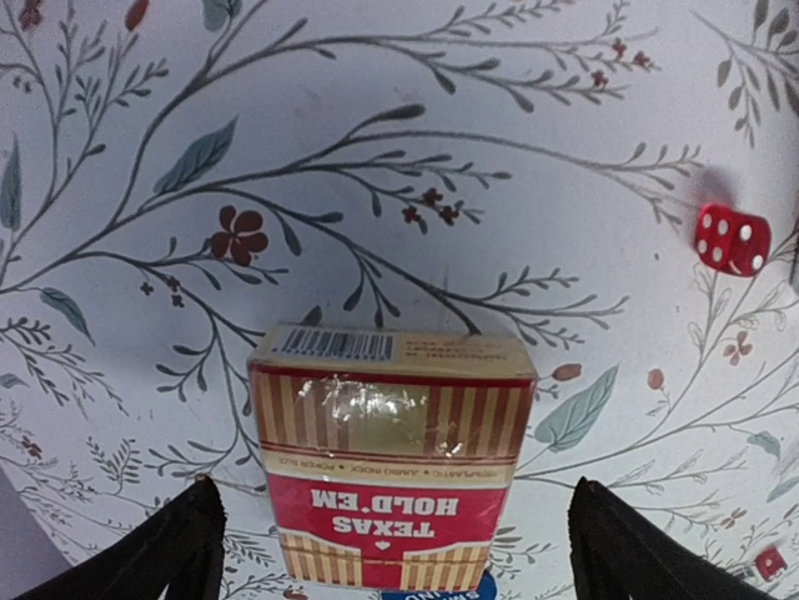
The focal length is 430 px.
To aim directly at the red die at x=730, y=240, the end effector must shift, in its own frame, up.
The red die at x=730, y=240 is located 4.1 inches from the end effector's fingertips.
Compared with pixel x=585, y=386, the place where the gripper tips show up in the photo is lower.
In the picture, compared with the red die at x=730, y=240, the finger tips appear lower.
